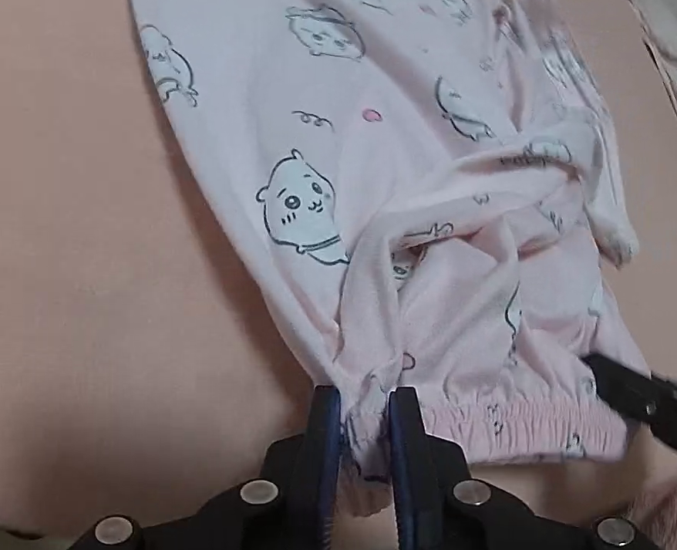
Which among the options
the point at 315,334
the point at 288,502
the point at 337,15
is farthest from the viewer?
the point at 337,15

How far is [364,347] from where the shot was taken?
0.521ft

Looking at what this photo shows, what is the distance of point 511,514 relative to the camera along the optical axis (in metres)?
0.07

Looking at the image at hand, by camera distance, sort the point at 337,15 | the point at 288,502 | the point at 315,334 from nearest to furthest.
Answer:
the point at 288,502
the point at 315,334
the point at 337,15

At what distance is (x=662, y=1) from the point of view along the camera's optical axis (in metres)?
0.77

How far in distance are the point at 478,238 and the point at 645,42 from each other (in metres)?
0.75

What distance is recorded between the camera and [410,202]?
0.650 feet

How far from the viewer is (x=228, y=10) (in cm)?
19.2

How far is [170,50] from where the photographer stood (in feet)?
0.57

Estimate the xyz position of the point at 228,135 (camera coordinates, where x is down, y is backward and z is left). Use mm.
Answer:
(-54, -174, 43)

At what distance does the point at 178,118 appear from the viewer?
0.17 meters

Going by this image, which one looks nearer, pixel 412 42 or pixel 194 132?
pixel 194 132

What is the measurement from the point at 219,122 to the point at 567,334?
0.19 metres

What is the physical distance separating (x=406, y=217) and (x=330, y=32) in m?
0.11

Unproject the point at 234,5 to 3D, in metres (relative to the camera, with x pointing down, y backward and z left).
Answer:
(-0.127, -0.194, 0.051)

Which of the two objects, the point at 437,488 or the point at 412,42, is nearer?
the point at 437,488

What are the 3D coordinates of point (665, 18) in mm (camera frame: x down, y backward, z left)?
(-560, -731, -702)

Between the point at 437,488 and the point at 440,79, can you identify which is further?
the point at 440,79

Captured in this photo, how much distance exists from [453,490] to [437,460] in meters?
0.01

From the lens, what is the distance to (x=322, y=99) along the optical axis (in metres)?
0.20

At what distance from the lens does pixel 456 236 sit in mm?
197

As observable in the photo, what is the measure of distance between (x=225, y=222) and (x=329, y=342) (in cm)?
5.6
